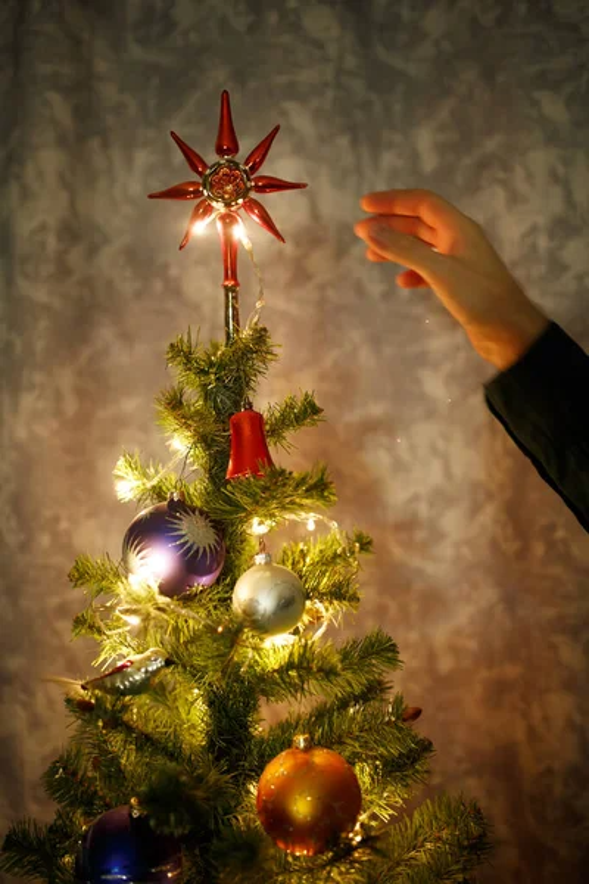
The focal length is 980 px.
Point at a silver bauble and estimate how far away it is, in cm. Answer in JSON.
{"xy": [268, 597], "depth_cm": 75.9}
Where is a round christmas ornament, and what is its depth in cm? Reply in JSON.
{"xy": [308, 797], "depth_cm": 71.9}
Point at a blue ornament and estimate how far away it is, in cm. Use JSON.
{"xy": [127, 852], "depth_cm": 72.8}
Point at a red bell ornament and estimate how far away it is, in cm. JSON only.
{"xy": [248, 445], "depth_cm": 81.0}
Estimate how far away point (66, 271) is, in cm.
114.7
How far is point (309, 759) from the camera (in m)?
0.740
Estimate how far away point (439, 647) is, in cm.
110.9
